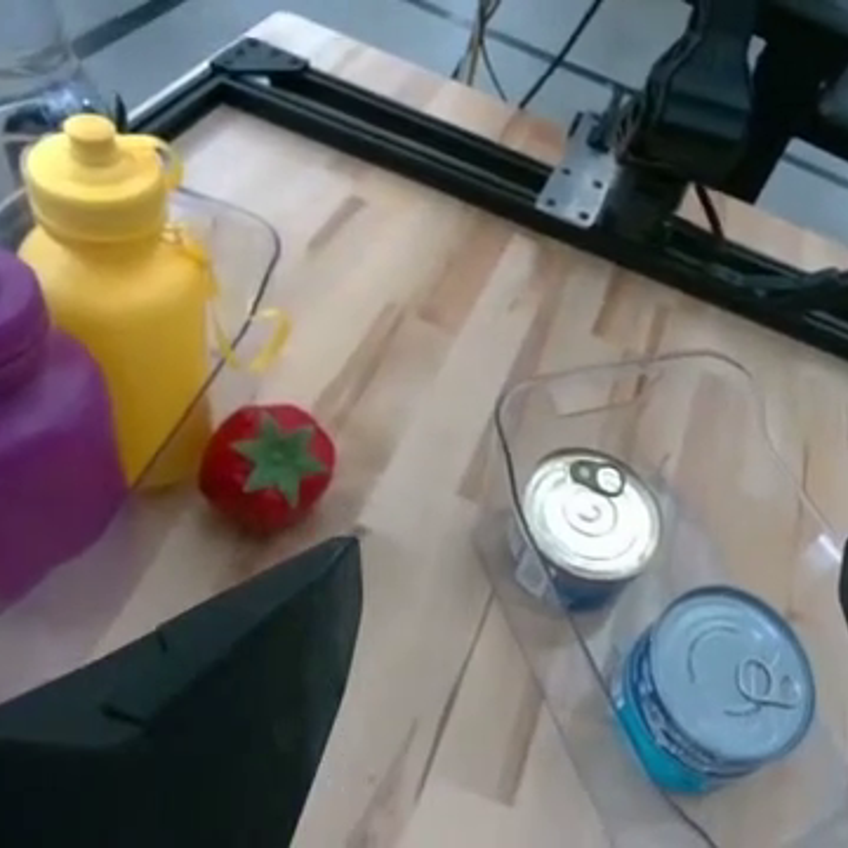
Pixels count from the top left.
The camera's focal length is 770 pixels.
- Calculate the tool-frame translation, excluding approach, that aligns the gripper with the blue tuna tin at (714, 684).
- right by 2.9 in, down by 7.1 in
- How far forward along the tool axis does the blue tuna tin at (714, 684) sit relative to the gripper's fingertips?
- approximately 8.0 in
